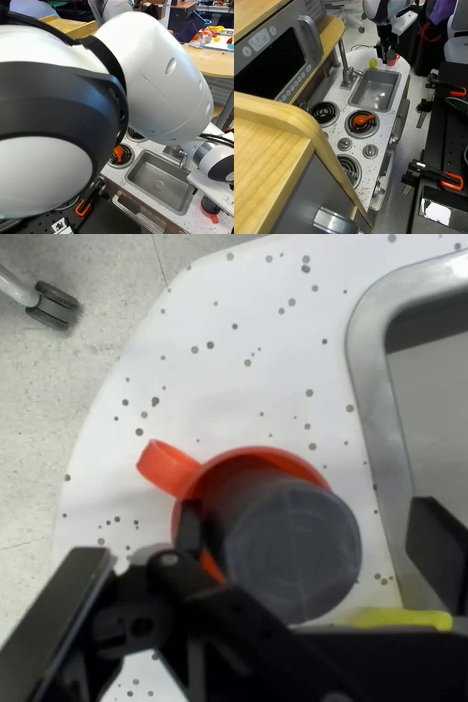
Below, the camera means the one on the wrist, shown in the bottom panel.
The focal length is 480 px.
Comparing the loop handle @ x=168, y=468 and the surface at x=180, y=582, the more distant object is the loop handle @ x=168, y=468.
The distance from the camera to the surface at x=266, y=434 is 20 centimetres.
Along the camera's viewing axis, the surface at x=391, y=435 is 19 centimetres out.
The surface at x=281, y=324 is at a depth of 19 centimetres.
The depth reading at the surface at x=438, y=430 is 26 centimetres.
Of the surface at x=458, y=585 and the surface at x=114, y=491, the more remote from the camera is the surface at x=114, y=491.
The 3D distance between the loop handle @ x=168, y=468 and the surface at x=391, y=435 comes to 9 centimetres.
